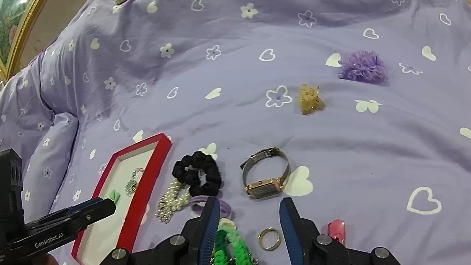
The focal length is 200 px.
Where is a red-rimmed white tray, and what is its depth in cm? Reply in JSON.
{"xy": [138, 154], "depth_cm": 41.7}
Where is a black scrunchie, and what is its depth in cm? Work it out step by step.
Location: (199, 161)
Edge pixels: (189, 185), (215, 161)
Apparent size = √((215 − 189)² + (185 − 161)²) = 35 px
Actual size ≈ 4.7 cm
Depth = focal length × actual size ÷ apparent size = 200 × 4.7 ÷ 35 = 26.9 cm
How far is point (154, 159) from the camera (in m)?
0.33
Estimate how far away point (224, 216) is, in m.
0.21
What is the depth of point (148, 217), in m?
0.27
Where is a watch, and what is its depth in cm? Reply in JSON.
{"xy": [272, 186], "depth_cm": 21.2}
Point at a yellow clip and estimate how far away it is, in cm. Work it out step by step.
Location: (310, 102)
Edge pixels: (298, 101), (318, 95)
Apparent size = √((318 − 298)² + (101 − 95)²) = 21 px
Actual size ≈ 2.8 cm
Depth = focal length × actual size ÷ apparent size = 200 × 2.8 ÷ 21 = 26.7 cm
